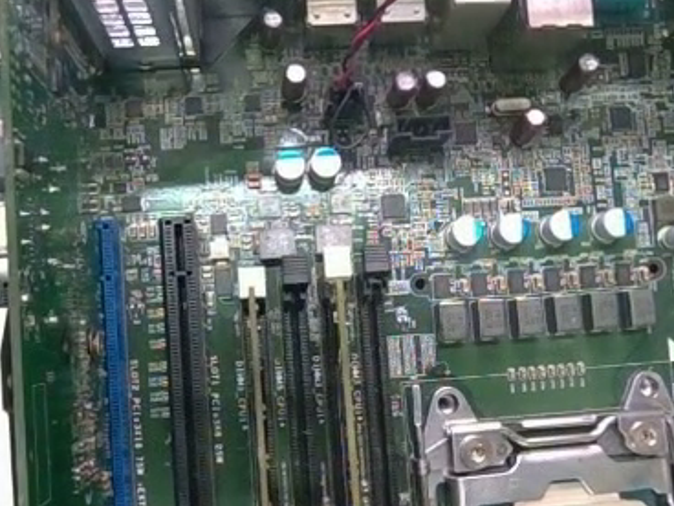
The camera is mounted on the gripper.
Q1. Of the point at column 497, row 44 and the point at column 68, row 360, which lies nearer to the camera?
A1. The point at column 68, row 360.

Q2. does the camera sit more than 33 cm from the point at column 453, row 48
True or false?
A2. False.

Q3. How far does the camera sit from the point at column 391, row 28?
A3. Approx. 19.4 cm.

